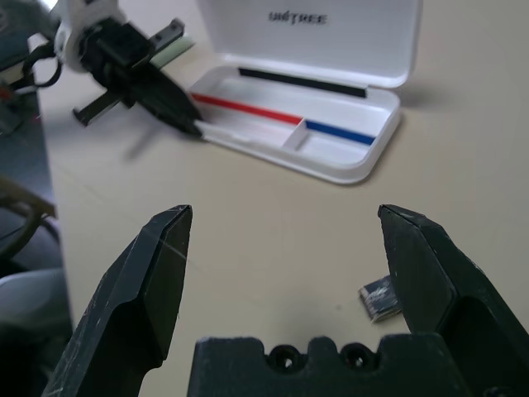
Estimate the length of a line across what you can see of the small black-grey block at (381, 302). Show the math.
Real size ≈ 1.9 cm
Edges: (373, 282), (387, 317)
Size in pixels = √((387 − 373)² + (317 − 282)²) = 38 px
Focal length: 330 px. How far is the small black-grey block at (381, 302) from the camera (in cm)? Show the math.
Distance = focal length × real size ÷ size in pixels = 330 × 1.9 ÷ 38 = 16.5 cm
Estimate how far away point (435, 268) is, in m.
0.084
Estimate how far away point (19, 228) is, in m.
1.532
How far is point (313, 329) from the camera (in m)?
0.175
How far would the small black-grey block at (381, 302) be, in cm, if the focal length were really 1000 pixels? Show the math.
Distance = focal length × real size ÷ size in pixels = 1000 × 1.9 ÷ 38 = 50.0 cm
